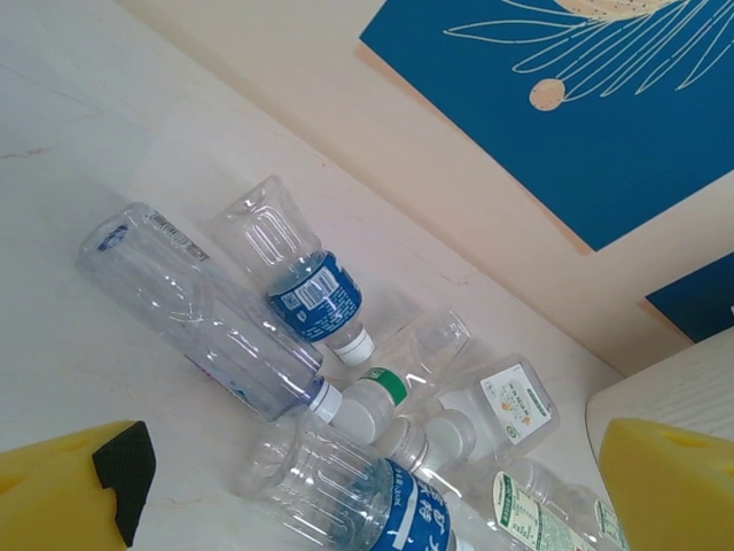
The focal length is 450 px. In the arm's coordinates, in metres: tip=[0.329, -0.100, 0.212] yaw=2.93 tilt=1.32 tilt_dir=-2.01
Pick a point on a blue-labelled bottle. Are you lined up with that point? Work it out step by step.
Blue-labelled bottle: pixel (350, 499)
Where the gripper would land if it went straight down: below the image
Error right in the image ≈ 0.103 m
Error up in the image ≈ 0.046 m
Image right, in the arm's axes = (cos(yaw), sin(yaw)) = (cos(2.93), sin(2.93)) = (-0.978, 0.210)
Image up, in the arm's axes = (-sin(yaw), cos(yaw)) = (-0.210, -0.978)
Move = error right × image right + error up × image up = 0.103 × (-0.978, 0.210) + 0.046 × (-0.210, -0.978) = (-0.110, -0.023) m
New position = tip + move = (0.329, -0.100) + (-0.110, -0.023) = (0.219, -0.123) m
Distance to move = √((-0.110)² + (-0.023)²) = 0.112 m
Lined up (within 0.02 m)? 0.112 ≥ 0.02, so no
